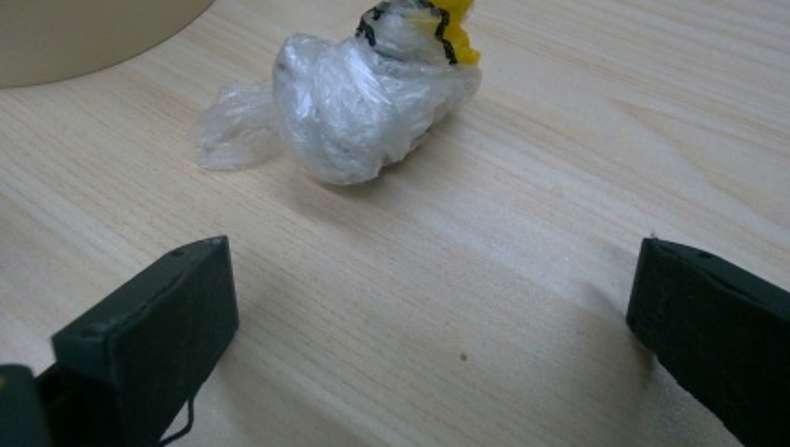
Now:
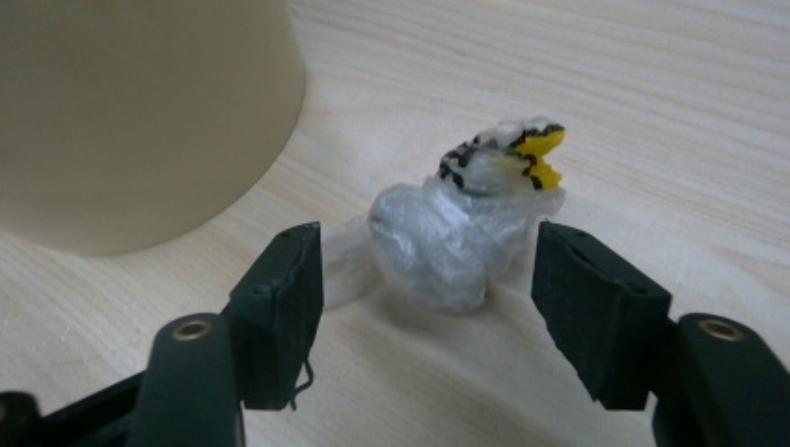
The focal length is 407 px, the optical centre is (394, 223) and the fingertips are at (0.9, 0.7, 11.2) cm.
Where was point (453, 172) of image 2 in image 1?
[367, 25]
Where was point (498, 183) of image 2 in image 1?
[409, 43]
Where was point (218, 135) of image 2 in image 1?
out of view
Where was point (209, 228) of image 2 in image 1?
[121, 69]
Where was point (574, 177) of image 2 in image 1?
[489, 42]
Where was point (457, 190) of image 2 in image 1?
[368, 47]
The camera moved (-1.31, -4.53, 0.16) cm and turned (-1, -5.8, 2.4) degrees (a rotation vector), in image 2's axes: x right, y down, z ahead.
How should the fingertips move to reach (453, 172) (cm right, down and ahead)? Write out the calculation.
Match in image 1: (367, 25)
Lens distortion: small
Corrected for the turn = (367, 25) rotated by (1, 5.8, -2.4) degrees = (400, 17)
Parallax in y = 17 - 172 = -155 px
Pixels from centre = 17 - 223 = -206 px
Depth = (focal length * move down - pixels from centre * move ahead) / parallax = (407 * (-4.53) - (-206) * 0.16) / (-155) = (-1843.71 - (-32.96)) / (-155) = -1810.75 / (-155) = 11.7 cm
Right of the camera = (x - centre x) * depth / focal length = (453 - 394) * 11.7 / 407 = 1.7 cm
Down from the camera = (y - centre y) * depth / focal length = (172 - 223) * 11.7 / 407 = -1.5 cm
From the fingertips = (right, down, depth) - fingertips = (1.7, -1.5, 11.7) - (0.9, 0.7, 11.2) = (0.8, -2.2, 0.5) cm
Is that point where the fingertips would close? no
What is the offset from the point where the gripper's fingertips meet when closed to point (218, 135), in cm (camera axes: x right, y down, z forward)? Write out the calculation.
Match in image 1: out of view, so can't triangulate
Depth by eye ~ 12.5 cm
Right of the camera = (x - centre x) * depth / focal length = (218 - 394) * 12.5 / 407 = -5.4 cm
Down from the camera = (y - centre y) * depth / focal length = (135 - 223) * 12.5 / 407 = -2.7 cm
From the fingertips = (right, down, depth) - fingertips = (-5.4, -2.7, 12.5) - (0.9, 0.7, 11.2) = (-6.3, -3.4, 1.3) cm
Is that point where the fingertips would close? no
